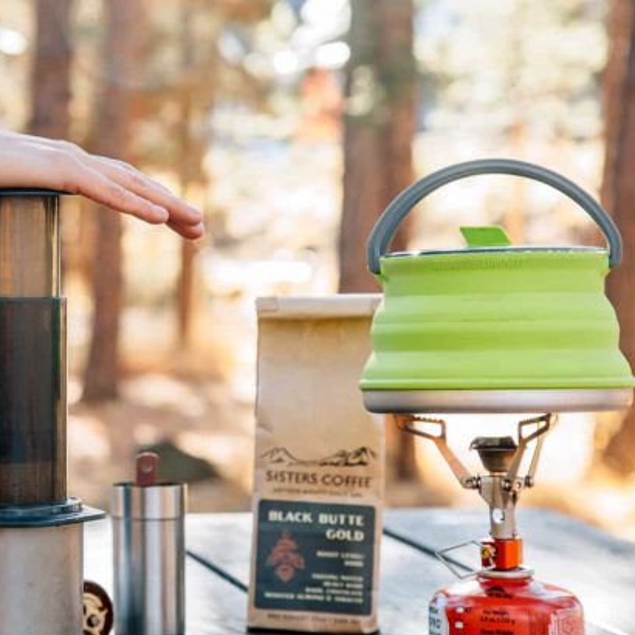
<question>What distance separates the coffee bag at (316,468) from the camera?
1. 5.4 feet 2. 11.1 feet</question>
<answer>1</answer>
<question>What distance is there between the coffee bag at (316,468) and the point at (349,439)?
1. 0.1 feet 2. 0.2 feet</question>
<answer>1</answer>
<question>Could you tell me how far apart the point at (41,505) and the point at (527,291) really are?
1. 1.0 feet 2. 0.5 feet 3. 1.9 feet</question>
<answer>1</answer>
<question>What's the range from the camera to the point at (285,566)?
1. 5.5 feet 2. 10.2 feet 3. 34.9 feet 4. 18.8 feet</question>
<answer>1</answer>
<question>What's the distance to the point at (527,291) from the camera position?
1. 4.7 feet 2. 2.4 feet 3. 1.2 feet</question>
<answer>1</answer>
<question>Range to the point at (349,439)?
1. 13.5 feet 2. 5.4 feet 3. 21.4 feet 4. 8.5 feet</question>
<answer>2</answer>
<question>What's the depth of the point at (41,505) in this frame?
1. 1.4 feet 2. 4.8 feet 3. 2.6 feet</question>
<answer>2</answer>
